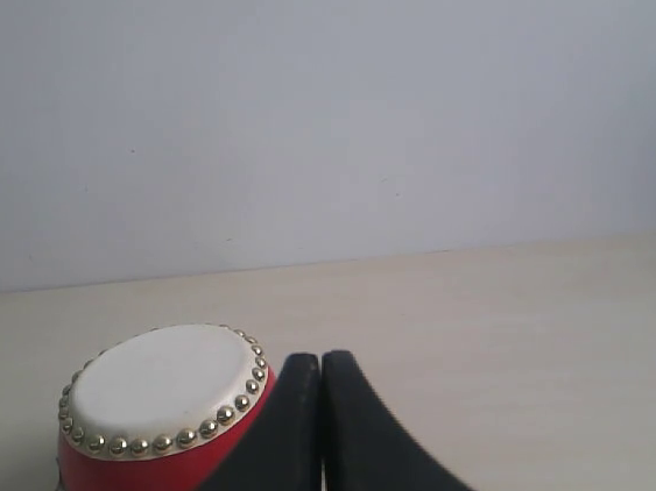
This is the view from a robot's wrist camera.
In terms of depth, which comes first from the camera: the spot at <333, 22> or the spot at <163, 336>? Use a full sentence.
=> Checking the spot at <333, 22> against the spot at <163, 336>, the one with less depth is the spot at <163, 336>.
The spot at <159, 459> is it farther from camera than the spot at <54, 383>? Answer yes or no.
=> no
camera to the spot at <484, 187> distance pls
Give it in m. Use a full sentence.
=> Relative to the camera, the spot at <484, 187> sits at a depth of 0.655m.
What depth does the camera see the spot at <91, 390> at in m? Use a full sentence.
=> The range from the camera to the spot at <91, 390> is 0.315m.
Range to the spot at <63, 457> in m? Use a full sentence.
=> The camera sees the spot at <63, 457> at a depth of 0.297m.
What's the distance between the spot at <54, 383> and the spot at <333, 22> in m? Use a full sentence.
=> A string stretched from the spot at <54, 383> to the spot at <333, 22> would measure 0.425m.
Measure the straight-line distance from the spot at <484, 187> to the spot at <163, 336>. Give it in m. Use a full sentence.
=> From the spot at <484, 187> to the spot at <163, 336> it is 0.425m.
